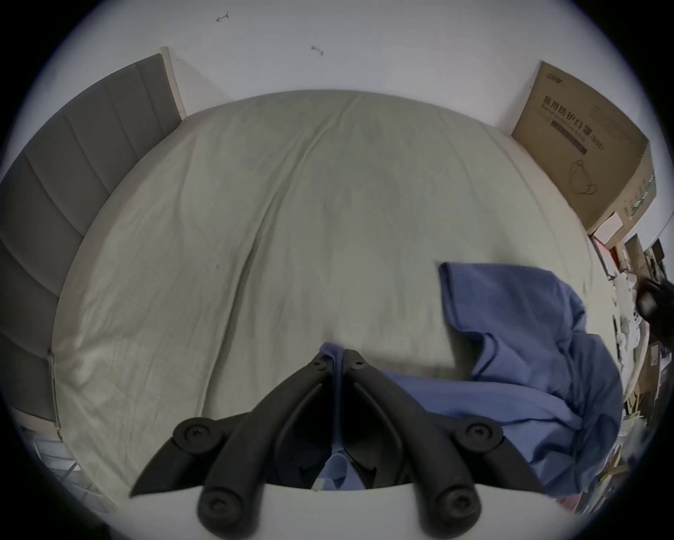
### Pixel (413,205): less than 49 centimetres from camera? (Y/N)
Y.

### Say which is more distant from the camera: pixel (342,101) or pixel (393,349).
Pixel (342,101).

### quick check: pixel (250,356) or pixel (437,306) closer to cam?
Pixel (250,356).

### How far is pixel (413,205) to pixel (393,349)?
Approximately 17 centimetres.

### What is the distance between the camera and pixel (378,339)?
Approximately 15 centimetres.

